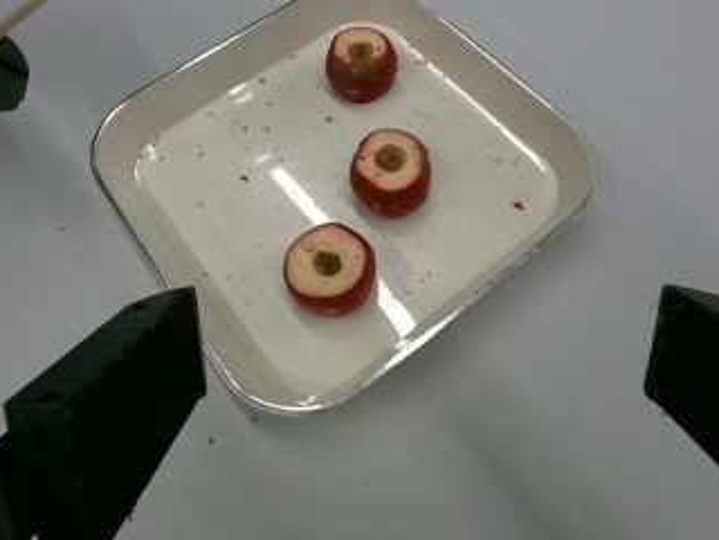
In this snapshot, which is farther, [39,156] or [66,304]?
[39,156]

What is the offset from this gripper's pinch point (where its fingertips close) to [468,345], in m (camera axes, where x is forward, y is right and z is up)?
(0.055, 0.024, -0.019)

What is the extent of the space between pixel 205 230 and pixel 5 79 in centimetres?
7.7

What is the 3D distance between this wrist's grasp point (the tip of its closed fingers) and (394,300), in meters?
0.06

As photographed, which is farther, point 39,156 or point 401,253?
point 39,156

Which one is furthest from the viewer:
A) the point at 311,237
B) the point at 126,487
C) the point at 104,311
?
the point at 104,311

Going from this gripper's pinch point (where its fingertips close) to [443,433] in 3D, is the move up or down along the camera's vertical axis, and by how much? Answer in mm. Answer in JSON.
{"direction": "down", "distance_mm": 46}

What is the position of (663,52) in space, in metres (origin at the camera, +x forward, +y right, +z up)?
(0.209, 0.135, 0.096)

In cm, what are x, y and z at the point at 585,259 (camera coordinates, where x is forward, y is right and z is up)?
(17.5, 8.3, 0.4)

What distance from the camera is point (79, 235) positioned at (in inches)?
7.77

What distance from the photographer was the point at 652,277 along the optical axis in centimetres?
17.0

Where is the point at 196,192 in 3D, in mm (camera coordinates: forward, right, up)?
(197, -65, 31)

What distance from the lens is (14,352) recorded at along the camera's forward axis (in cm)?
18.0

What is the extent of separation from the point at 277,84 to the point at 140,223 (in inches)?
3.33

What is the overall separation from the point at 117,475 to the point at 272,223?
5.08 inches

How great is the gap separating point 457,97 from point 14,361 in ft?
0.65

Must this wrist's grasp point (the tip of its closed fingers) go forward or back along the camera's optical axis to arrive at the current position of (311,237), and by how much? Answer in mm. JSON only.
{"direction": "forward", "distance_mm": 50}

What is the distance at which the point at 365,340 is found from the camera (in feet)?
0.55

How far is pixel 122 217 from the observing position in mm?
176

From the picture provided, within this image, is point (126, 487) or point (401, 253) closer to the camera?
point (126, 487)

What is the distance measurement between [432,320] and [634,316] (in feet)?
0.24

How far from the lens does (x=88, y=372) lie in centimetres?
6.5

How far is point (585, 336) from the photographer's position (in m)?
0.16

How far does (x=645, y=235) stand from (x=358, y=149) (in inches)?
4.37

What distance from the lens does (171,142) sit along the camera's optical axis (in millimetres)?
208

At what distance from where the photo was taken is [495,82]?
19.3 centimetres

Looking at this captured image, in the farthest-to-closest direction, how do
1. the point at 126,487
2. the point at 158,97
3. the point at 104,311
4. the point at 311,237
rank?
the point at 158,97, the point at 104,311, the point at 311,237, the point at 126,487
